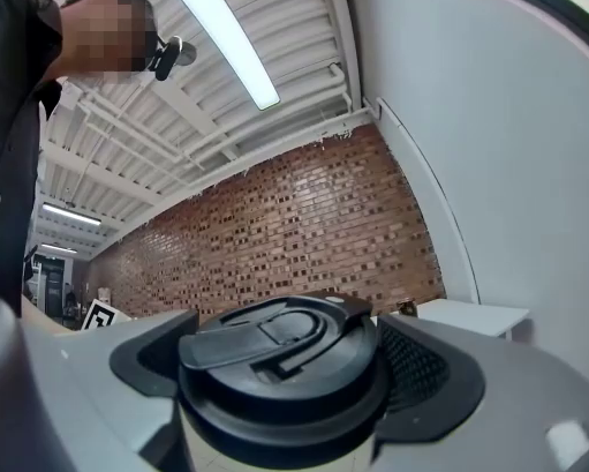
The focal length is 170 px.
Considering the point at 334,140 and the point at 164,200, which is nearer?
the point at 334,140

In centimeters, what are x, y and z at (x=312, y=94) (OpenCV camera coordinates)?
(18.5, -133.2, 136.2)

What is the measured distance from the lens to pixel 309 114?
72.13 inches

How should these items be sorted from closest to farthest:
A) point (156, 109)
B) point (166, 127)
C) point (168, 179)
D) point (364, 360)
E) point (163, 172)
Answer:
1. point (364, 360)
2. point (156, 109)
3. point (166, 127)
4. point (163, 172)
5. point (168, 179)

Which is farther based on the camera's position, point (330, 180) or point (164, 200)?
point (164, 200)

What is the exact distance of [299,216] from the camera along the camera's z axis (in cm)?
156.9

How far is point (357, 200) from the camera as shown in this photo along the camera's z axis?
142.3cm

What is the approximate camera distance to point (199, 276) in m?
1.81

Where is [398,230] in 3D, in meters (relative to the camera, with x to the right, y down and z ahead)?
(0.815, -0.041, 1.266)

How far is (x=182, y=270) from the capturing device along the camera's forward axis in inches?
75.84

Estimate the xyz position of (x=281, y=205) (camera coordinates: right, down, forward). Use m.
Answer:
(-0.121, -0.288, 1.651)

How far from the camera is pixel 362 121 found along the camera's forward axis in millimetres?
1574

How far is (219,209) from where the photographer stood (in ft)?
6.32

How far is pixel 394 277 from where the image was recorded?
1205mm

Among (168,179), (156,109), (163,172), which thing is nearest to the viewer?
(156,109)

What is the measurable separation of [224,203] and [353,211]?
141.5 cm

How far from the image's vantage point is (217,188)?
2025 millimetres

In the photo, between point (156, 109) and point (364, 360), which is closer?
point (364, 360)

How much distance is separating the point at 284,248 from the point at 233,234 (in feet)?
1.99

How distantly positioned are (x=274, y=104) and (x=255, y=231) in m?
1.17

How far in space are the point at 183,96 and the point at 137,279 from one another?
111.55 inches

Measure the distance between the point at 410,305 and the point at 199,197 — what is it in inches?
94.88

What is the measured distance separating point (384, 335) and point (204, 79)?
2.09m
